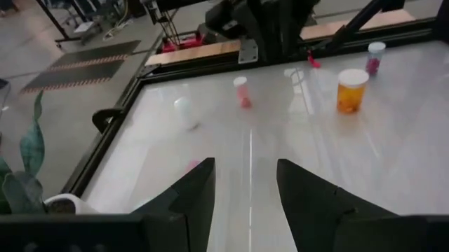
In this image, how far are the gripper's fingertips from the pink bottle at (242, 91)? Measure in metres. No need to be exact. 0.35 metres
